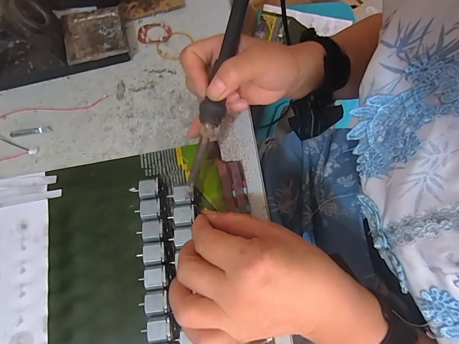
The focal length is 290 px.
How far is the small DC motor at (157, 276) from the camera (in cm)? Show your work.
Opposite edges: (143, 280), (175, 273)
Actual size ≈ 2.8 cm
Size in pixels = √((175 − 143)² + (280 − 273)²) = 33 px
Distance = focal length × actual size ÷ size in pixels = 290 × 2.8 ÷ 33 = 24.6 cm
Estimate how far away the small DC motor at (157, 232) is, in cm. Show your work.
Opposite edges: (141, 231), (173, 231)
Actual size ≈ 2.9 cm
Size in pixels = 173 − 141 = 32 px
Distance = focal length × actual size ÷ size in pixels = 290 × 2.9 ÷ 32 = 26.3 cm
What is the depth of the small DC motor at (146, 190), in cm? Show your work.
Opposite edges: (129, 190), (159, 190)
Actual size ≈ 2.8 cm
Size in pixels = 159 − 129 = 30 px
Distance = focal length × actual size ÷ size in pixels = 290 × 2.8 ÷ 30 = 27.1 cm
